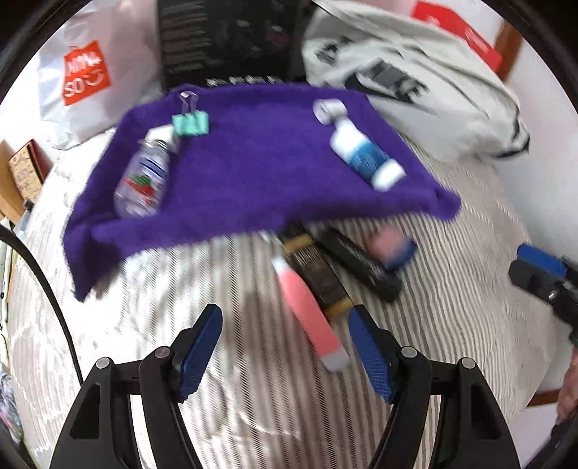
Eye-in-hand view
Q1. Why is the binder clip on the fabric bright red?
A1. The binder clip is actually teal, not red.

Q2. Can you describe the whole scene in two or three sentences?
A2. A table covered in striped cloth holds a group of small objects, including a pink and white stick-shaped item and a black and gold one. Behind them, purple fabric carries a clip and two bottles, with bags standing at the back. Black gripper fingers with blue pads reach in from the bottom edge.

Q3. Please compare the pink tube seen at (307, 307) and the purple towel seen at (253, 173) and say which is nearer to the camera. Use a full sentence.
A3. Depth-wise, of the pink tube seen at (307, 307) and the purple towel seen at (253, 173), the nearer is the pink tube.

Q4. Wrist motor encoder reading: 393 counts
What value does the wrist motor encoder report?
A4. The wrist motor encoder reports 393 counts.

Q5. Where along the depth axis is the gold-and-black box seen at (314, 271), counting from the camera? Use a full sentence.
A5. The picture puts the gold-and-black box seen at (314, 271) at a depth of 15.6 cm.

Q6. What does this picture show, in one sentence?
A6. A robot gripper is held over a table with a striped cloth, where small items lie near and on a spread of purple fabric.

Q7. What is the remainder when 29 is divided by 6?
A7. The remainder is 5.

